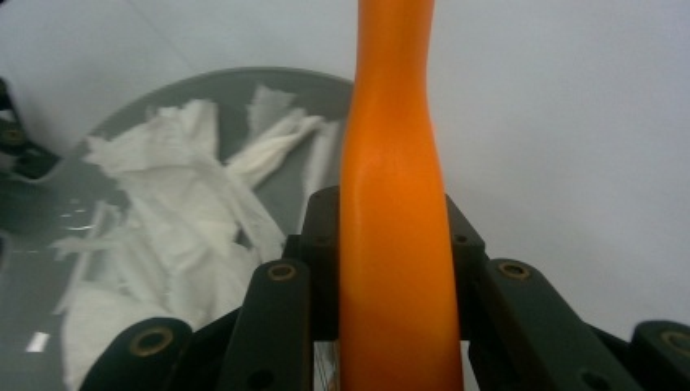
is the spot at pixel x=500, y=336 nearer to camera compared to the spot at pixel x=554, y=175
Answer yes or no.
Yes.

Pick the nearer of the spot at pixel x=204, y=56 and the spot at pixel x=303, y=287.
The spot at pixel x=303, y=287.

What's the z-distance of the spot at pixel x=602, y=339 from the camera in m? Roughly is fine.
0.06 m.

Depth of the spot at pixel x=389, y=233 from the viewer in m? Roughly is fine.
0.07 m.

